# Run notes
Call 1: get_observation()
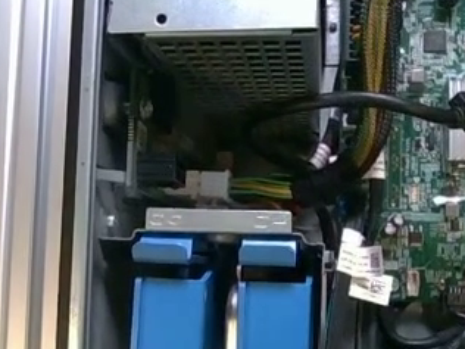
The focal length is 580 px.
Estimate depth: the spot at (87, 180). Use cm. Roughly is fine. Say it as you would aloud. seventeen centimetres
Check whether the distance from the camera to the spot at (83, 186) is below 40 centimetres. yes
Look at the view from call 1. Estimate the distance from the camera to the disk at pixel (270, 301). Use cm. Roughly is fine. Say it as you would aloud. seventeen centimetres
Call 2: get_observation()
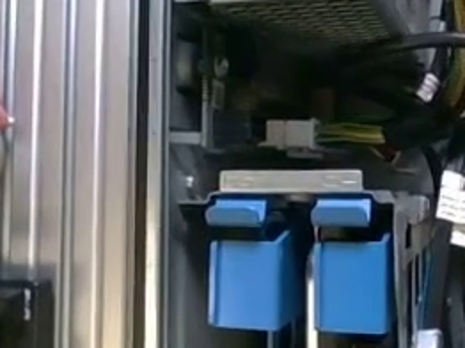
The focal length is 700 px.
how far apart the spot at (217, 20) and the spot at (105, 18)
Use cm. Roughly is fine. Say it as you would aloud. twenty-one centimetres
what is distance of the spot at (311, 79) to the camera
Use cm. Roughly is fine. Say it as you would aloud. thirty-two centimetres
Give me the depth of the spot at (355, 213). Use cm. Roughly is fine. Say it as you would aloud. twenty centimetres
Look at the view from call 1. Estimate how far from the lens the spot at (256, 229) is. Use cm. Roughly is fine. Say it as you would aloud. seventeen centimetres
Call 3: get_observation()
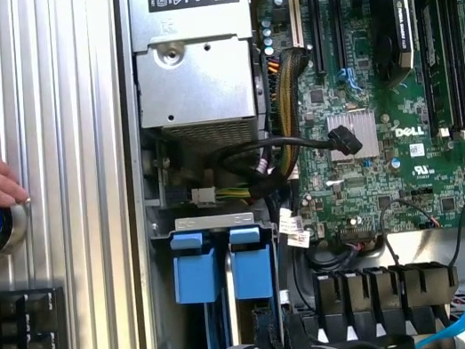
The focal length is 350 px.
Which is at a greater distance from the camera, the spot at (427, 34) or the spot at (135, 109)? the spot at (427, 34)
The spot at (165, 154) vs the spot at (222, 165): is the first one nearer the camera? yes
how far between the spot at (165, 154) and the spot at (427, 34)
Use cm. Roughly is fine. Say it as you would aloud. twenty-seven centimetres
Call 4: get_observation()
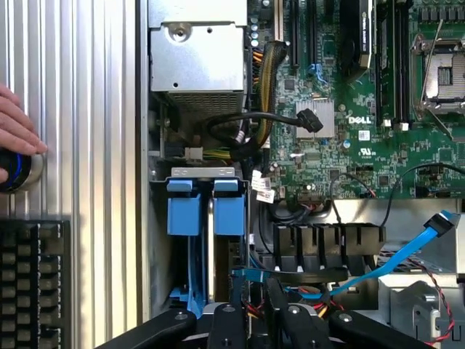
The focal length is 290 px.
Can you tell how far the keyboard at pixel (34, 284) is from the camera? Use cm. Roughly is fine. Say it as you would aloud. thirty-three centimetres
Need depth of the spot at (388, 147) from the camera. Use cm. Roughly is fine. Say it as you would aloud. thirty-four centimetres
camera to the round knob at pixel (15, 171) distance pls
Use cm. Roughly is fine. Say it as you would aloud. thirty-three centimetres
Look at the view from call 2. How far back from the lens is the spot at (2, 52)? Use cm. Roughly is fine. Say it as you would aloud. forty-five centimetres
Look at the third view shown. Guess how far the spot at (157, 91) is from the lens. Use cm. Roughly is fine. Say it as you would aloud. twenty centimetres
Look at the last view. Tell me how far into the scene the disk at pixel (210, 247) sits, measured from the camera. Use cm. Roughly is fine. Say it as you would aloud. twenty-one centimetres
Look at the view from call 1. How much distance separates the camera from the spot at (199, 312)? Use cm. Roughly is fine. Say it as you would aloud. seventeen centimetres
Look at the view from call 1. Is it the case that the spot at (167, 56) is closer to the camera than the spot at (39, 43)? yes
